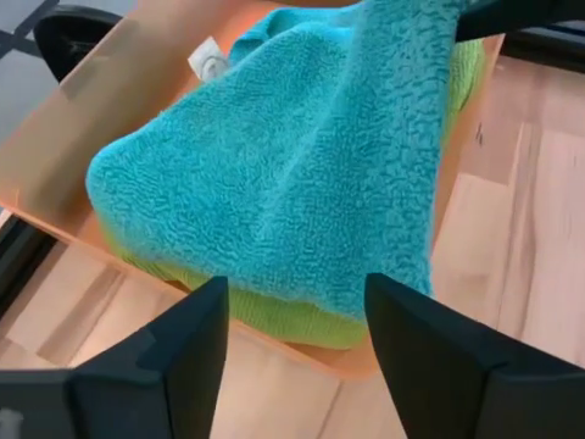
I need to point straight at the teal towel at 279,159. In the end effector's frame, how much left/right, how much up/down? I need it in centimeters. left 0.2; up 2.6
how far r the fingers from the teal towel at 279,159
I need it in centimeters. 6.6
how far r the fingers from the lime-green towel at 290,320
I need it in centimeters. 4.3
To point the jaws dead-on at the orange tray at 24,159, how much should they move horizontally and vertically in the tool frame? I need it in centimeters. left 11.6; up 2.2
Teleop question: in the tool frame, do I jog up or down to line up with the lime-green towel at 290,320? down
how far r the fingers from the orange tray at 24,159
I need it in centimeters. 14.3
